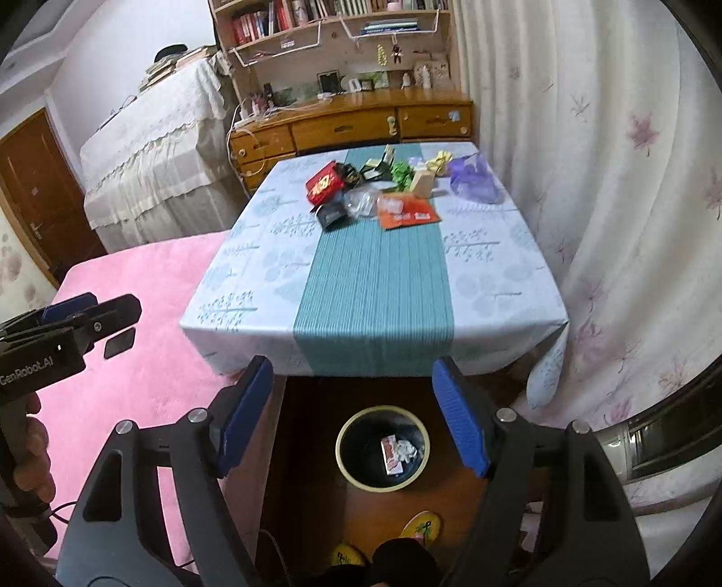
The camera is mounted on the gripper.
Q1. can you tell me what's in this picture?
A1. a gripper is held in front of a table with a leafy cloth and a pile of packets on it, with a bin on the floor, a pink-covered surface to the left and a floral curtain to the right.

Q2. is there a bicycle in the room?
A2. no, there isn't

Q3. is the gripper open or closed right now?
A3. the gripper is open.

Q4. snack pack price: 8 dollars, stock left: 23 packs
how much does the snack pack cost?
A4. 8 dollars

Q5. Camera distance of the bin at (382, 446)? Round it. Say it as you would aloud.
A5. eighty-one centimetres

